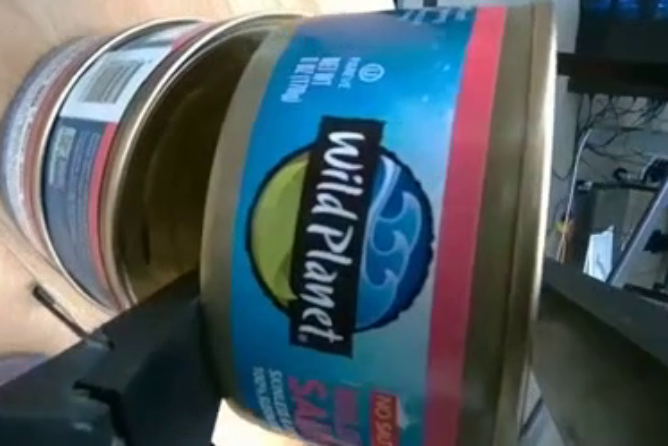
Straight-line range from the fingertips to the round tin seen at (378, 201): 1.4in.
